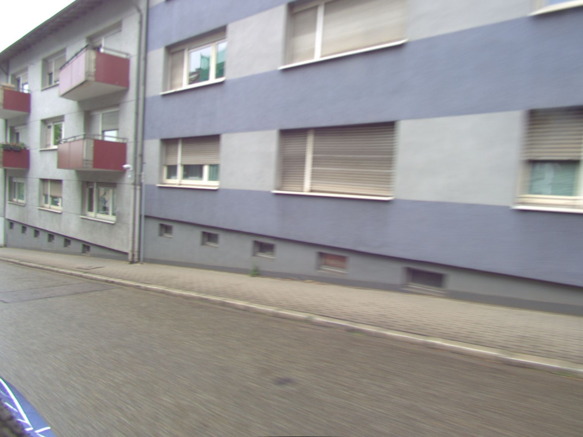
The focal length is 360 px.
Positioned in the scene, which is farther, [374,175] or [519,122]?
[374,175]

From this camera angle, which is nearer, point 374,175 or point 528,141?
point 528,141

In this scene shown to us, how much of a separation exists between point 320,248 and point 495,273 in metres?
3.35

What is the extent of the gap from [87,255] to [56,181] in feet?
14.9

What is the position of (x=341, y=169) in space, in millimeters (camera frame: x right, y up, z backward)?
(1057, 989, -7555)

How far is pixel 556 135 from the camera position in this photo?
17.2ft

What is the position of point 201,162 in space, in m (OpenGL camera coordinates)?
(-2.57, 1.58, -10.52)

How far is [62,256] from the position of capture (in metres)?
16.0

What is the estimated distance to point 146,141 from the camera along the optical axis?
12135 millimetres

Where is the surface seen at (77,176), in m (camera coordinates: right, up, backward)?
(-8.82, 1.68, -15.27)

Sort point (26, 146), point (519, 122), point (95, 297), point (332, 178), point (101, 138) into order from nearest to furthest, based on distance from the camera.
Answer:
point (519, 122)
point (332, 178)
point (95, 297)
point (101, 138)
point (26, 146)

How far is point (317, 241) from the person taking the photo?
772 cm

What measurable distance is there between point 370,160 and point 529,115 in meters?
2.73

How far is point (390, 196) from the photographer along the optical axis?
6919 millimetres

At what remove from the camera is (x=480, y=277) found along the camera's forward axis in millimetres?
5803

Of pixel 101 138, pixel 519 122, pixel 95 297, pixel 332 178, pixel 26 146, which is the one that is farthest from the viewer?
pixel 26 146

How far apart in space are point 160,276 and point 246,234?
276cm

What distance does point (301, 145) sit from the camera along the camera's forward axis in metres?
8.17

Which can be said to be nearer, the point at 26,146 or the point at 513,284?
the point at 513,284

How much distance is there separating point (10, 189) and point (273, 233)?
67.1ft

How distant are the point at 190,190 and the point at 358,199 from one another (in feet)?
17.9

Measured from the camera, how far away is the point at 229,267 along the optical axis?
31.4 feet

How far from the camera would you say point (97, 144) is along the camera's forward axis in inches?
481
